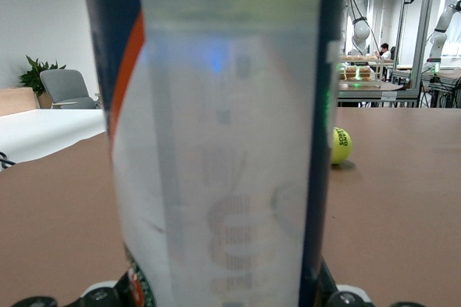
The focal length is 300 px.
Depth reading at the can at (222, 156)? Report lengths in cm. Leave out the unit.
7.8

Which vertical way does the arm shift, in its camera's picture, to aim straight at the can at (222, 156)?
up

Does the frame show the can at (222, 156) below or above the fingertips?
above

